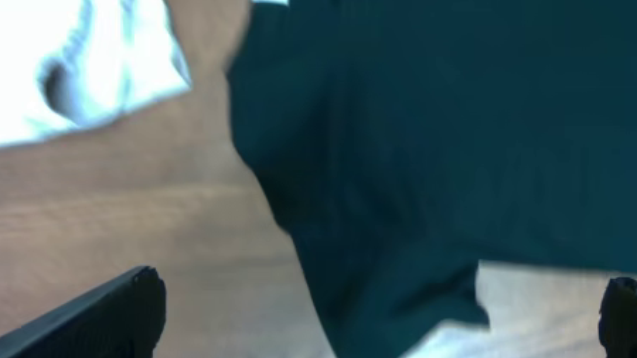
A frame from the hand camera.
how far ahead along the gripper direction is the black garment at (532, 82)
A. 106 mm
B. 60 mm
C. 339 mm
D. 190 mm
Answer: C
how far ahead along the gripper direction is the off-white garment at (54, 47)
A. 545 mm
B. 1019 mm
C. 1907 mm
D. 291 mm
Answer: D
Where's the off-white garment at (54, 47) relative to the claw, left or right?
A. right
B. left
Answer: B
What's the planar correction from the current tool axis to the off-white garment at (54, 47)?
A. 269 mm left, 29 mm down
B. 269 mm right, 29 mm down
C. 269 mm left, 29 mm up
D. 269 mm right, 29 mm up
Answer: A
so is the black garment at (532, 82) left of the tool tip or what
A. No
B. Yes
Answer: A
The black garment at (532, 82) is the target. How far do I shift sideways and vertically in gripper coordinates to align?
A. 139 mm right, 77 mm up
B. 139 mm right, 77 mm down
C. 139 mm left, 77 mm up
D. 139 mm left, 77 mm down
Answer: B
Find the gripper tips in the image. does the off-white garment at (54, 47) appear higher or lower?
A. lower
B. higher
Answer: B
